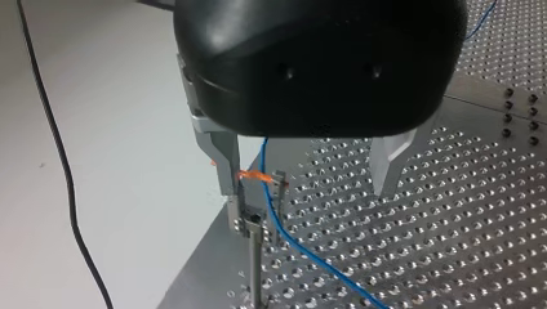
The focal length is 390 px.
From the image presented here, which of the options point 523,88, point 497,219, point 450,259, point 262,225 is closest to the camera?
point 262,225

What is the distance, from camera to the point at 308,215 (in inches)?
15.07

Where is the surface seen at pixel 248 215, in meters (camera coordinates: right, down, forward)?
(-0.018, 0.029, 0.234)

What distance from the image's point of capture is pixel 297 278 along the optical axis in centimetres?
33.8

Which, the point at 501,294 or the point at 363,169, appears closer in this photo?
the point at 501,294

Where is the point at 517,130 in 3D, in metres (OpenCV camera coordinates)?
(0.293, -0.044, 0.480)

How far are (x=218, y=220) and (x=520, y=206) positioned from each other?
0.305 m

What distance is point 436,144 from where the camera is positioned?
0.458 m

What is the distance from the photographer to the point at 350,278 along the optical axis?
1.104ft

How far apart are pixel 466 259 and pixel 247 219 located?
0.233 m

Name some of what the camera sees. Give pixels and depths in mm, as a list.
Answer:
- post (256, 262): 265 mm

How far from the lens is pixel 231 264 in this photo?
345mm

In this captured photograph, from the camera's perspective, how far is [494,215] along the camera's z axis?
15.40 inches

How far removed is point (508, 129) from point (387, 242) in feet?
0.779

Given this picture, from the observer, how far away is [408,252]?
35.9cm

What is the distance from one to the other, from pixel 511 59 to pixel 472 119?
174 mm

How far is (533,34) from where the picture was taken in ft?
2.113
